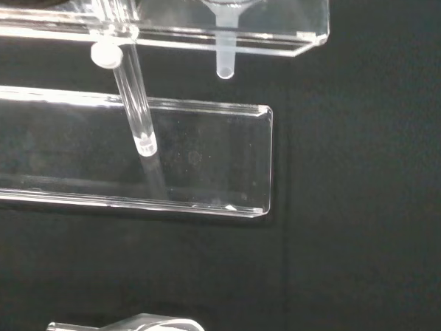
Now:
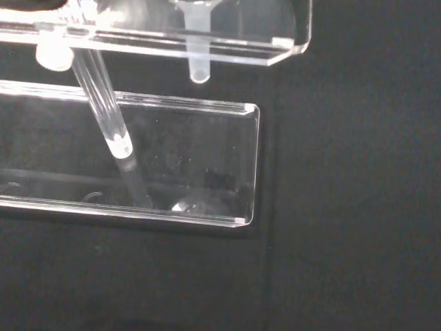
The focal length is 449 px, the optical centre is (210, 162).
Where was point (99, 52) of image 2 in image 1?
[137, 52]
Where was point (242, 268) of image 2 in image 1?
[261, 254]
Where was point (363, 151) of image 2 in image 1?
[369, 146]
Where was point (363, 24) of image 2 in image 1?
[365, 33]
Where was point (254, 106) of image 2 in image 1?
[267, 108]
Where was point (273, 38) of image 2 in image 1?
[297, 32]
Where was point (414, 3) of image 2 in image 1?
[411, 13]
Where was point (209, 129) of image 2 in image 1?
[226, 129]
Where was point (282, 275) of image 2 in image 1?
[298, 260]
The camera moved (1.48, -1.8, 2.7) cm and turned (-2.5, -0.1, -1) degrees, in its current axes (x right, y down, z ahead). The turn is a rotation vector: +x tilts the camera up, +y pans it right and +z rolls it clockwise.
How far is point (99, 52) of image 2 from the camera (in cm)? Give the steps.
Same point in image 1: (137, 52)
Lens distortion: small
Corrected for the turn = (137, 52) rotated by (2.5, 0.1, 1) degrees = (139, 30)
Shift in x = 139 − 99 = 40 px
Pixels from centre = 139 − 210 = -71 px
Depth = (focal length × move right − pixels from centre × move ahead) / shift = (449 × 1.48 − (-71) × 2.7) / 40 = (664.52 − (-191.7)) / 40 = 856.22 / 40 = 21.4 cm
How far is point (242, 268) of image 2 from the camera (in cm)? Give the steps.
Same point in image 1: (261, 254)
Lens distortion: small
Corrected for the turn = (261, 254) rotated by (2.5, 0.1, 1) degrees = (260, 235)
Shift in y = 235 − 268 = -33 px
Pixels from centre = 235 − 162 = 73 px
Depth = (focal length × move down − pixels from centre × move ahead) / shift = (449 × (-1.8) − 73 × 2.7) / (-33) = (-808.2 − 197.1) / (-33) = -1005.3 / (-33) = 30.5 cm
